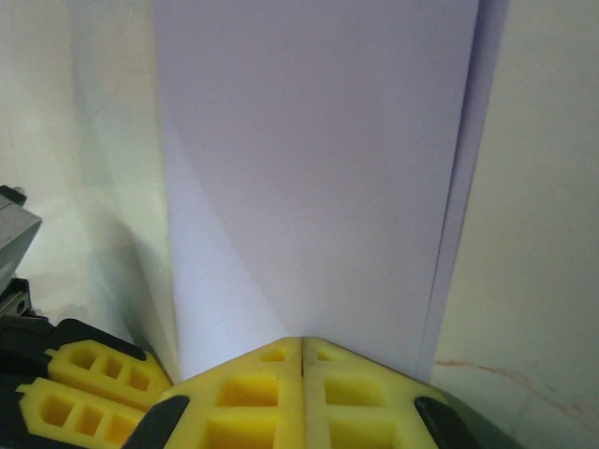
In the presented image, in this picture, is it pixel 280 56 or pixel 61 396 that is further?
pixel 61 396

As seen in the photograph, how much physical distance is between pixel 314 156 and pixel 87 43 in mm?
156

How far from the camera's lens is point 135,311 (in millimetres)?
186

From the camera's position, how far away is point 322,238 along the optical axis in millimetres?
86

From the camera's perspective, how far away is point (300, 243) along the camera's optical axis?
0.301 ft

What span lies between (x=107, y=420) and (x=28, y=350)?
41 mm

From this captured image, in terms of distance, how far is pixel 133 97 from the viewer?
0.15 metres

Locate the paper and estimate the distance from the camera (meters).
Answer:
(309, 168), 0.086 meters

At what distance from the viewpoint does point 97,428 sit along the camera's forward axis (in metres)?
0.13

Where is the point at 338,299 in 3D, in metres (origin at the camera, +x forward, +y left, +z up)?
(0.086, -0.009, -0.017)

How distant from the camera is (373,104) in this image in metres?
0.07

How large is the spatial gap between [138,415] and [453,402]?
12.6cm

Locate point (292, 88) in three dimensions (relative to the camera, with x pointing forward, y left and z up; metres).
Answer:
(0.085, 0.001, 0.032)

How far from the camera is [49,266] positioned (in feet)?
1.11

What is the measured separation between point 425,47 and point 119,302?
0.20 m

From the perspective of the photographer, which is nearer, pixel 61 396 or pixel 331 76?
pixel 331 76

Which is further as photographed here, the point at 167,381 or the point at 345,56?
the point at 167,381

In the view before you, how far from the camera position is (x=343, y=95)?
0.08 meters
